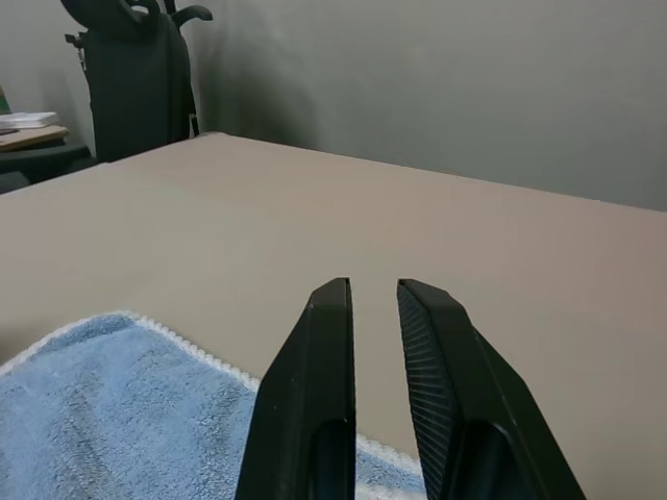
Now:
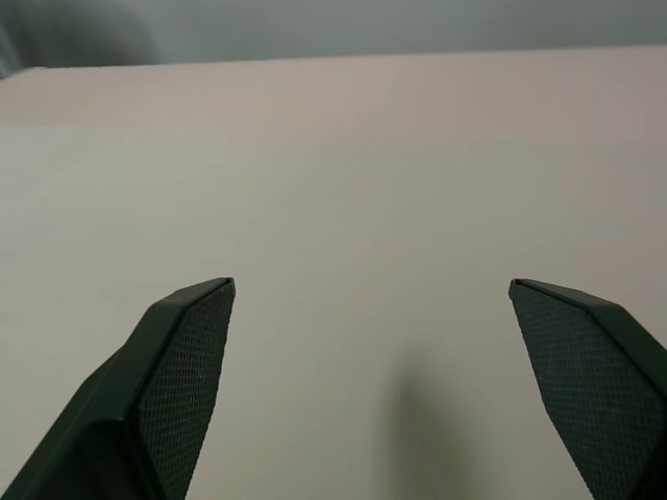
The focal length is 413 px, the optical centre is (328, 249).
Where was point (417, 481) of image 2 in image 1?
out of view
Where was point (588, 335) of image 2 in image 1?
on the gripper
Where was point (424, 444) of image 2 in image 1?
out of view
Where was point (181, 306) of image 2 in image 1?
on the gripper
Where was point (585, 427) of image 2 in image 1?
on the gripper
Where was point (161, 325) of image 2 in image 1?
on the gripper
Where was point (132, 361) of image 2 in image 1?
on the gripper
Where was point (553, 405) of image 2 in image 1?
on the gripper
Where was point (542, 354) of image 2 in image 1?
on the gripper
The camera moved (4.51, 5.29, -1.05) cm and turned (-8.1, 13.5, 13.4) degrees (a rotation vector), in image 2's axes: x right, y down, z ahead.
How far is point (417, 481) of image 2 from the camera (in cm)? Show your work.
Same point in image 1: out of view, so can't triangulate
Depth ≈ 11.6 cm
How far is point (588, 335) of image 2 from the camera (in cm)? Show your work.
Same point in image 1: it moves with the camera, so can't triangulate
Depth ≈ 7.1 cm
